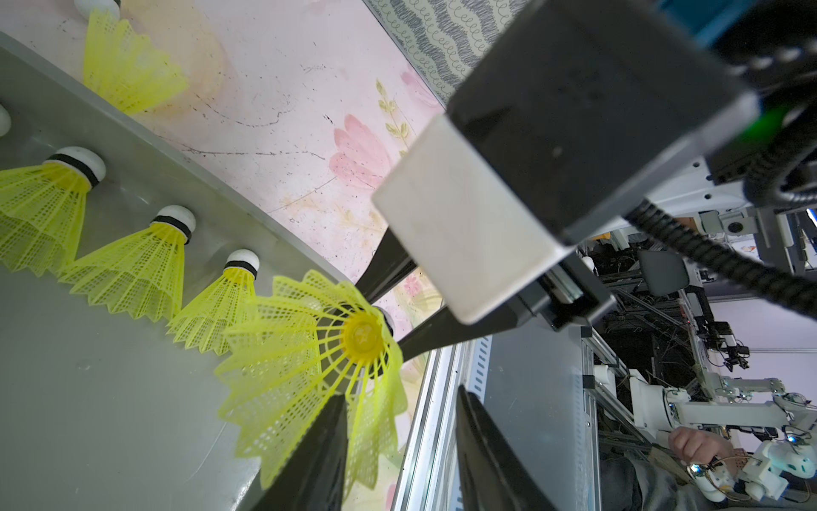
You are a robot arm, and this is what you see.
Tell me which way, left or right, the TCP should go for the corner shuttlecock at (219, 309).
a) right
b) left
b) left
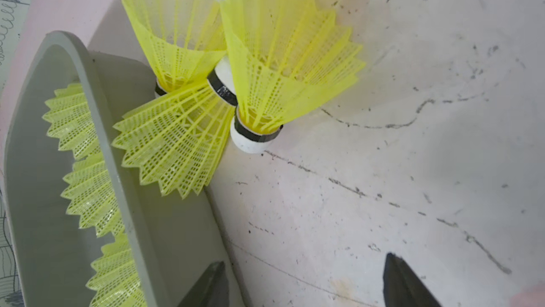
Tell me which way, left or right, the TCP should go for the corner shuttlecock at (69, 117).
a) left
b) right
a) left
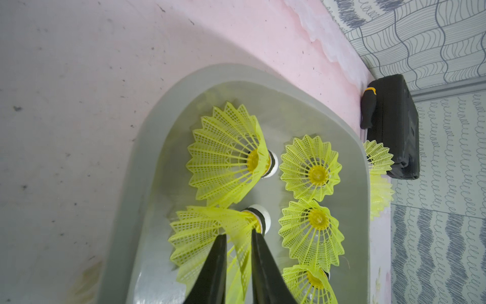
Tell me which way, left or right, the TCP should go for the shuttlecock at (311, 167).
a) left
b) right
b) right
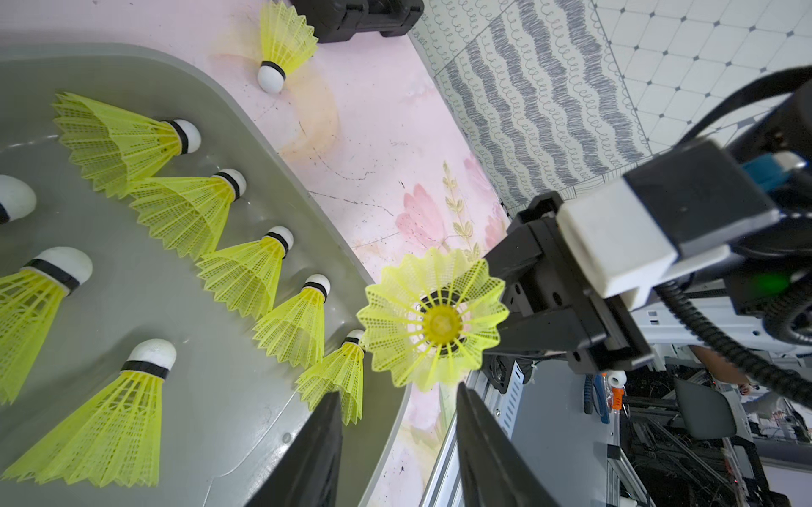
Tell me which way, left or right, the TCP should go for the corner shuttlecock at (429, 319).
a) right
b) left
a) right
